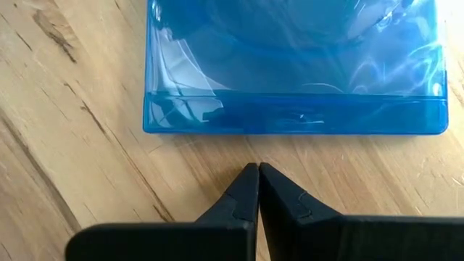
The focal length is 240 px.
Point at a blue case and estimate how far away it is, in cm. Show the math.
Position in the image: (266, 66)
Endpoints: (146, 67), (444, 67)
Apparent span = 444 - 146 = 298 px
Real span ≈ 14.5 cm
Depth = focal length × real span / apparent span = 240 × 14.5 / 298 = 11.7 cm
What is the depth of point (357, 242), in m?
0.04
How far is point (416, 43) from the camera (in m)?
0.11
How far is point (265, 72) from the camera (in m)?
0.11
